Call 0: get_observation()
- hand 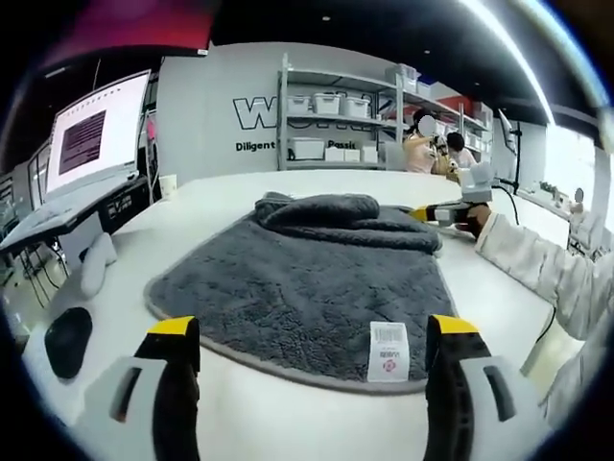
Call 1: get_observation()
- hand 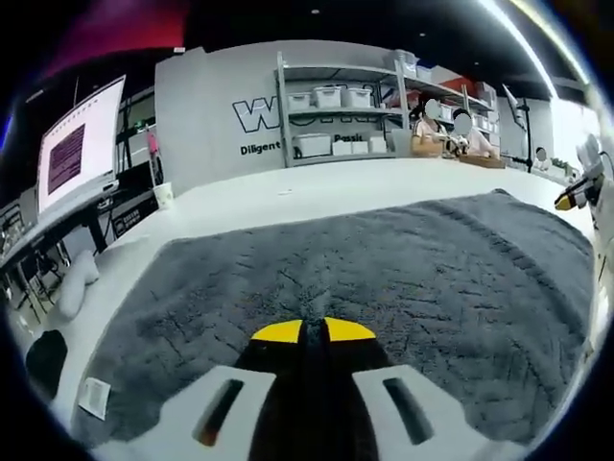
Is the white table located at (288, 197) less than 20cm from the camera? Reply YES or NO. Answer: NO
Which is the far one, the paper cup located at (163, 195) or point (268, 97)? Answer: Comparing how far the paper cup located at (163, 195) and point (268, 97) are from the camera, the farther is point (268, 97).
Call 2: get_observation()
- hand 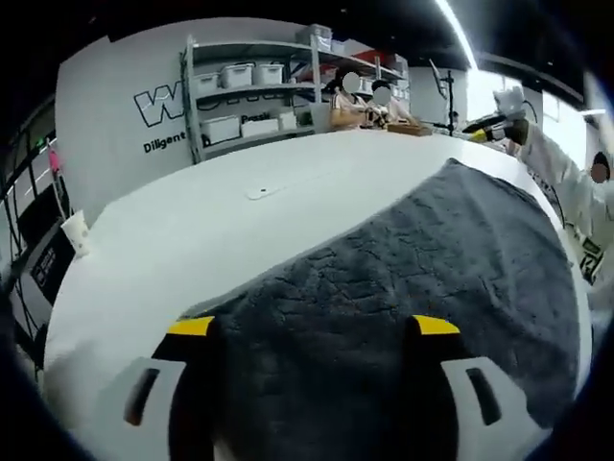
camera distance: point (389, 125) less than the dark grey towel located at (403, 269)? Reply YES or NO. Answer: NO
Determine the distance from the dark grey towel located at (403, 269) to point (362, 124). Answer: A straight line from the dark grey towel located at (403, 269) to point (362, 124) would be 157.2cm long.
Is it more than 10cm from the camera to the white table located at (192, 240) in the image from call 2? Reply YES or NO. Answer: YES
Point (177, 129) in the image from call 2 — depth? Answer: Point (177, 129) in the image from call 2 has a depth from the camera of 178.2cm.
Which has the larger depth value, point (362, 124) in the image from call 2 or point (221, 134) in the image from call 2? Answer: Measured from the camera, the farther of point (362, 124) in the image from call 2 and point (221, 134) in the image from call 2 is point (221, 134) in the image from call 2.
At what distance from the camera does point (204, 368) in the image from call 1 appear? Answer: From where the picture was taken, point (204, 368) in the image from call 1 is about 8.7cm away.
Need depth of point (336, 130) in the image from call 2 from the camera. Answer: Relative to the camera, point (336, 130) in the image from call 2 sits at a depth of 146.5cm.
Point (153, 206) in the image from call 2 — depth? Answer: Looking through the camera, point (153, 206) in the image from call 2 is about 36.4cm away.
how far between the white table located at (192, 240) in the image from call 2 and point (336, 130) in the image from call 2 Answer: From the white table located at (192, 240) in the image from call 2 to point (336, 130) in the image from call 2 it is 151.7cm.
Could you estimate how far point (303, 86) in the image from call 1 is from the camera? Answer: The camera sees point (303, 86) in the image from call 1 at a depth of 224.4cm.
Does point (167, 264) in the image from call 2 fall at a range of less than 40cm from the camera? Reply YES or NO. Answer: YES
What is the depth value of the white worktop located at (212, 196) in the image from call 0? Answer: The camera is separated from the white worktop located at (212, 196) in the image from call 0 by 58.4cm.
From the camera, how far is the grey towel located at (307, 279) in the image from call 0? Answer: The grey towel located at (307, 279) in the image from call 0 sits 21.6cm from the camera.
